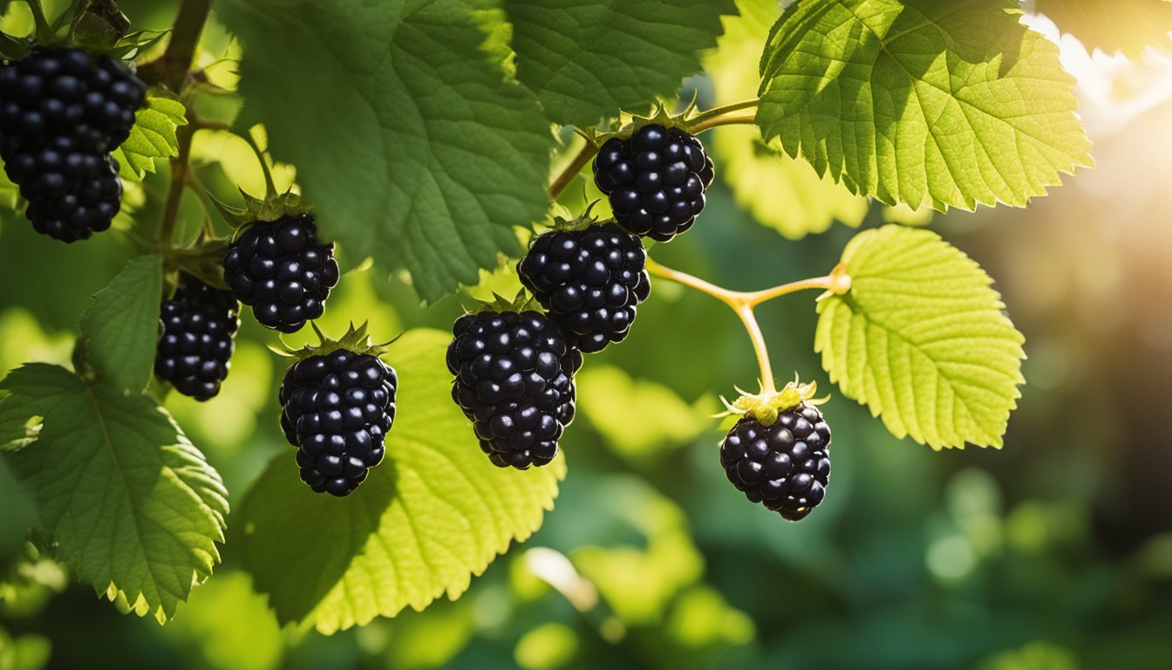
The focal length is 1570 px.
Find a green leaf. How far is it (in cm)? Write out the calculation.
Position in the image: (394, 510)
Edges: (268, 592), (562, 459)
Size in pixels = √((562 - 268)² + (592 - 459)²) = 323 px
Actual size ≈ 6.1 cm
Depth = focal length × actual size / size in pixels = 1570 × 6.1 / 323 = 29.7 cm
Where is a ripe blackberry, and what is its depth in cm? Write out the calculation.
Position in the image: (514, 384)
Edges: (494, 312), (535, 465)
Size in pixels = √((535 - 494)² + (465 - 312)²) = 158 px
Actual size ≈ 2.6 cm
Depth = focal length × actual size / size in pixels = 1570 × 2.6 / 158 = 25.8 cm
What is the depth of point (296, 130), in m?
0.220
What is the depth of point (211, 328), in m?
0.275
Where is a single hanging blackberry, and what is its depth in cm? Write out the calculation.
Position in the image: (339, 412)
Edges: (328, 492), (351, 327)
Size in pixels = √((351 - 328)² + (492 - 327)²) = 167 px
Actual size ≈ 2.7 cm
Depth = focal length × actual size / size in pixels = 1570 × 2.7 / 167 = 25.4 cm
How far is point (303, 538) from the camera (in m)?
0.299
